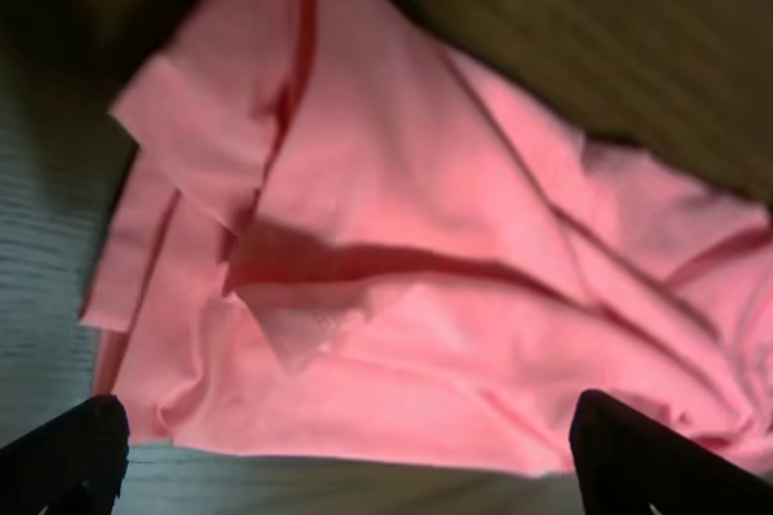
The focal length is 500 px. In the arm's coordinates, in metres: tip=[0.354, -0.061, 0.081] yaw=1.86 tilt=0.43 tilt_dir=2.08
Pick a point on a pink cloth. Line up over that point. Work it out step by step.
Pink cloth: pixel (401, 263)
Spot straight below the gripper: (262, 301)
Gap right in the image: about 0.051 m
Gap up in the image: about -0.001 m
Image right, in the arm's axes = (cos(yaw), sin(yaw)) = (cos(1.86), sin(1.86)) = (-0.285, 0.958)
Image up, in the arm's axes = (-sin(yaw), cos(yaw)) = (-0.958, -0.285)
Move = gap right * image right + gap up * image up = 0.051 * (-0.285, 0.958) + (-0.001) * (-0.958, -0.285) = (-0.014, 0.049) m
Goal = tip + move = (0.354, -0.061) + (-0.014, 0.049) = (0.340, -0.012) m
Distance to move = sqrt((-0.014)^2 + 0.049^2) = 0.051 m
Lined up before the move (within 0.02 m)? 0.051 >= 0.02, so no
